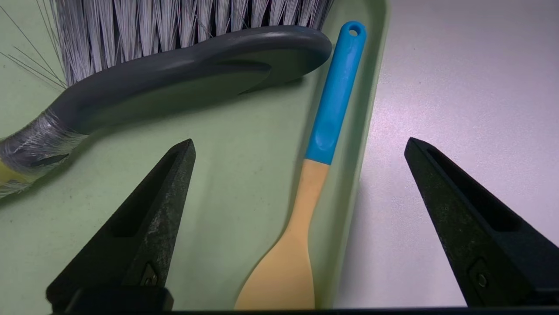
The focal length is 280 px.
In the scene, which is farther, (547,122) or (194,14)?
(547,122)

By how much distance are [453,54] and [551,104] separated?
6.4 cm

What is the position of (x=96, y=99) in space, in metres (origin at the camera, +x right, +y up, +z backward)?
(-0.082, 0.025, -0.127)

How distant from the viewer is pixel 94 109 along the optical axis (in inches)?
5.10

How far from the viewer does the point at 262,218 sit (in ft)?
0.52

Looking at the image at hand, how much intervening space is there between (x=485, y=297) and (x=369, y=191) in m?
0.09

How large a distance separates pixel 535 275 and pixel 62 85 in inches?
8.61

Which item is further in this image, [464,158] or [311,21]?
[464,158]

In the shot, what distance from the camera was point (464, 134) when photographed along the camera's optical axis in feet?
0.54

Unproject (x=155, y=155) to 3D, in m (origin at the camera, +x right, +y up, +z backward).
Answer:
(-0.070, 0.000, -0.161)

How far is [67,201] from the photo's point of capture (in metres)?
0.16

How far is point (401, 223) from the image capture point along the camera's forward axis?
0.521 ft

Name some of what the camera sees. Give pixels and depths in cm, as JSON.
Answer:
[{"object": "blue handle", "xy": [327, 125], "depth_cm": 15.3}, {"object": "grey-bristled brush", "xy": [188, 70], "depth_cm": 12.3}, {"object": "green tray", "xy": [218, 175], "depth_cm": 16.0}]

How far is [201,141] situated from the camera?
0.16 metres

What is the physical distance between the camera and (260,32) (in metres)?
0.12

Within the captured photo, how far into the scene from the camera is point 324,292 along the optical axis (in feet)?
0.49

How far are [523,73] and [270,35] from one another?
6.25 inches
